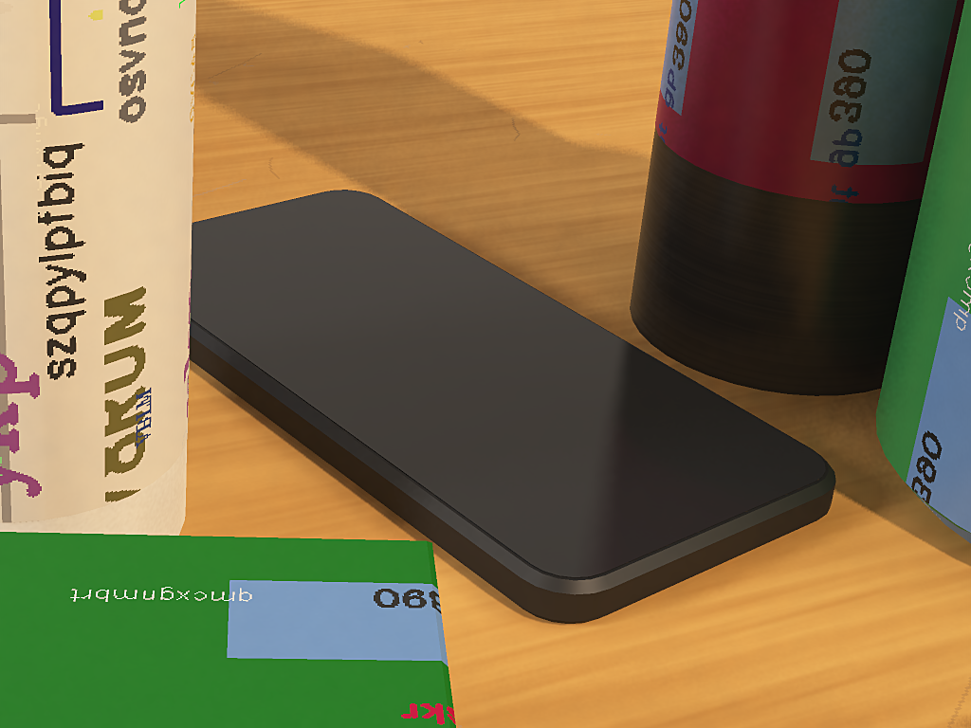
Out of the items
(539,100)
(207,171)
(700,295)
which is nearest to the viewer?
(700,295)

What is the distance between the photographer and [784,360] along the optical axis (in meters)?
0.36

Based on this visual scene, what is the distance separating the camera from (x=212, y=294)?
14.10 inches

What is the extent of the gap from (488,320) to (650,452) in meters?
0.05

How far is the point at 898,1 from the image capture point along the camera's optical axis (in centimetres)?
32.5

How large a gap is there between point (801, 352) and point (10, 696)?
196 millimetres

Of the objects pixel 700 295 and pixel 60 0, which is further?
pixel 700 295

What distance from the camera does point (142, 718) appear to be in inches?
7.74

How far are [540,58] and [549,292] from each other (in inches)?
5.79

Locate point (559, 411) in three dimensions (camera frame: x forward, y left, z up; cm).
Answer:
(33.0, -1.3, -0.8)

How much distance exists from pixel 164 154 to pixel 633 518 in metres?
0.10

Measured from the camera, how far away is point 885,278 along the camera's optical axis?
353 millimetres

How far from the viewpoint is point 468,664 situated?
27.8 cm

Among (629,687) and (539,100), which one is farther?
(539,100)

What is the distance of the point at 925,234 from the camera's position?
316 millimetres

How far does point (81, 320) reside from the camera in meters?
0.26

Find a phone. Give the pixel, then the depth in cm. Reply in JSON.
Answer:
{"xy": [487, 407], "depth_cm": 33.0}

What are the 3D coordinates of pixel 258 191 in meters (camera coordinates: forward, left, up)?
(0.423, 0.051, 0.038)
